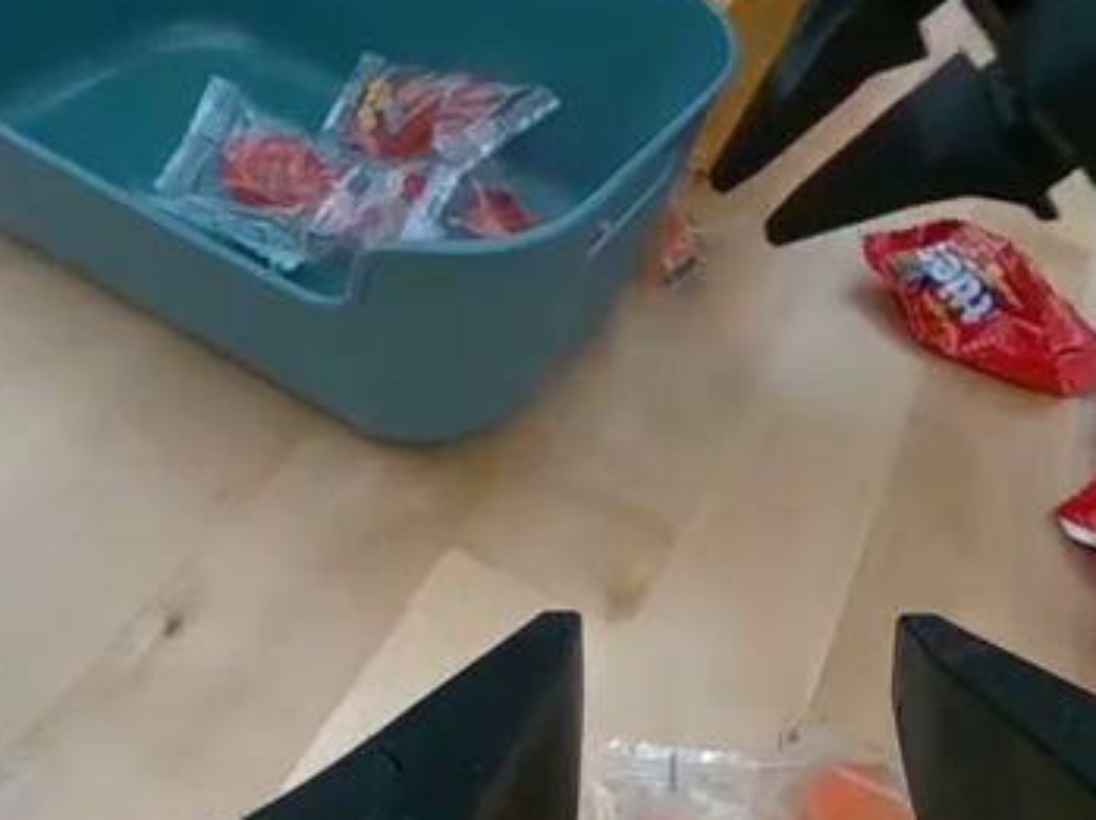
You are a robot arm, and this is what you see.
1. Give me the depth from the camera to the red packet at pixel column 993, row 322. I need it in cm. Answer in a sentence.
The estimated depth of the red packet at pixel column 993, row 322 from the camera is 32.9 cm.
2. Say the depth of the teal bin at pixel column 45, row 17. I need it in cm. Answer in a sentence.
From where the picture was taken, the teal bin at pixel column 45, row 17 is about 29.7 cm away.
